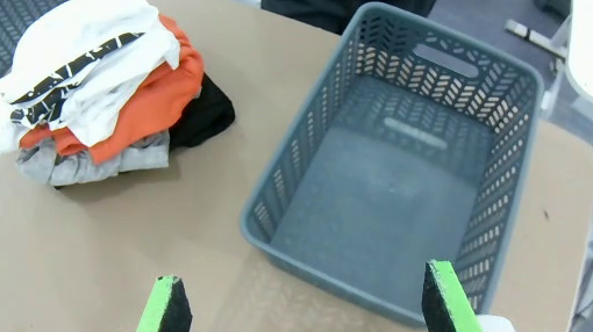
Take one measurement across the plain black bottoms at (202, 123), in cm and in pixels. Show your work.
Real span ≈ 8.2 cm
Edges: (188, 148), (223, 90)
Span in pixels = √((223 - 188)² + (148 - 90)²) = 68 px
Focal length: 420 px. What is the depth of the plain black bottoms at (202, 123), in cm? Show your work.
Distance = focal length × real span / span in pixels = 420 × 8.2 / 68 = 50.6 cm
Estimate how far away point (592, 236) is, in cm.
132.3
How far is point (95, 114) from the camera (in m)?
0.370
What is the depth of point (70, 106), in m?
0.349
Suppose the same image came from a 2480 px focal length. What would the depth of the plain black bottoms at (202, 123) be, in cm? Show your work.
Distance = focal length × real span / span in pixels = 2480 × 8.2 / 68 = 299.1 cm
